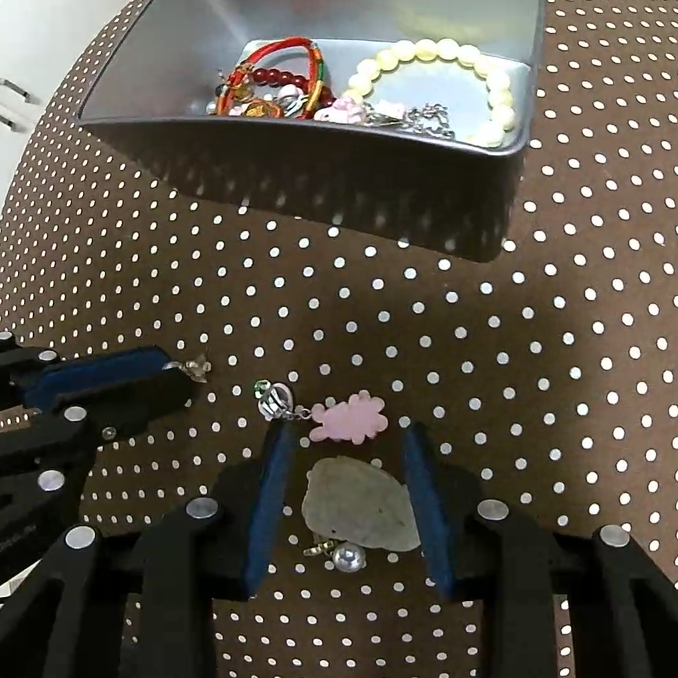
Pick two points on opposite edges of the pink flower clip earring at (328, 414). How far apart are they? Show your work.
Real span ~ 4.3 cm
Opposite edges: (257, 407), (386, 421)
Span in pixels = sqrt((386 - 257)**2 + (421 - 407)**2) = 130 px
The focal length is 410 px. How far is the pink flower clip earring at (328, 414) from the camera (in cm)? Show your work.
Depth = focal length * real span / span in pixels = 410 * 4.3 / 130 = 13.6 cm
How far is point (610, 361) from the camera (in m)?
0.110
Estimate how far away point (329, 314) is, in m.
0.137
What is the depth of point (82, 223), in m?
0.180
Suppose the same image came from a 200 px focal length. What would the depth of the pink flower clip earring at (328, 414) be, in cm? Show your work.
Depth = focal length * real span / span in pixels = 200 * 4.3 / 130 = 6.6 cm
